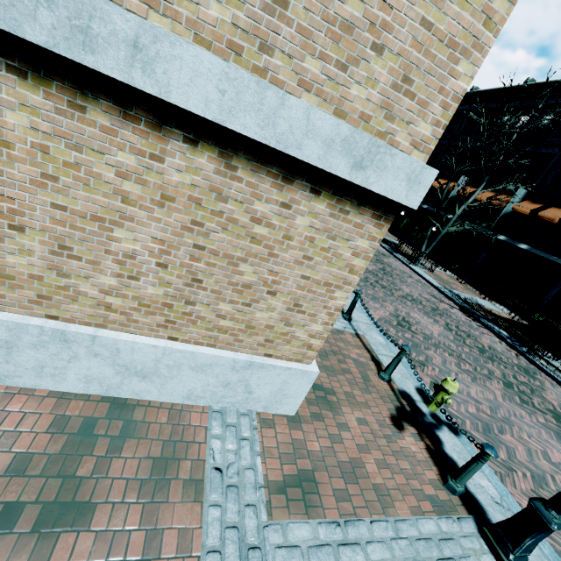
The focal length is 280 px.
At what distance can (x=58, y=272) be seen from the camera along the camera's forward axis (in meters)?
2.58

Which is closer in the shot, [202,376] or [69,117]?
[69,117]

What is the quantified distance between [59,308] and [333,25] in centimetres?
342

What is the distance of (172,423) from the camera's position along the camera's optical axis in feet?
10.7

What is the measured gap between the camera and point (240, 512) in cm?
273

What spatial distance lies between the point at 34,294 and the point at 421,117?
390cm

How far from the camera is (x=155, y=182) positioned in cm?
237

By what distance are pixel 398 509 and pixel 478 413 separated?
13.1 feet

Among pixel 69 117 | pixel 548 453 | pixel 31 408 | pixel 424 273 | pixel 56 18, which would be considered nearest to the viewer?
pixel 56 18

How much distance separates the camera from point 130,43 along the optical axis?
185cm

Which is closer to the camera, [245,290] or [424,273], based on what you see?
[245,290]

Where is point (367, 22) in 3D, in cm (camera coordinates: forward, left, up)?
(210, -65, 193)

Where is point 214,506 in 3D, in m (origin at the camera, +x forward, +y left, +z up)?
(2.70, 0.64, -2.17)

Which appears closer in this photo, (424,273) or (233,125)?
(233,125)

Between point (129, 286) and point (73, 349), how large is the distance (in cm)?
92

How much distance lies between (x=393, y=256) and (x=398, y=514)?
679 inches

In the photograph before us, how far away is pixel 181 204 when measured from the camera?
8.16 feet

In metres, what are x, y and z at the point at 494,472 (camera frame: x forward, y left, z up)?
(4.76, -3.64, -3.25)

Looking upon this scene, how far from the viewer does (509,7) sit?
2.21 meters

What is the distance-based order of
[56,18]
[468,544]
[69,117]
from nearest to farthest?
[56,18] < [69,117] < [468,544]

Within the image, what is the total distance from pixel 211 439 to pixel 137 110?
333 centimetres

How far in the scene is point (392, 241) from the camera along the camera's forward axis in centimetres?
2408

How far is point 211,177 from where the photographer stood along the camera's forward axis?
242cm
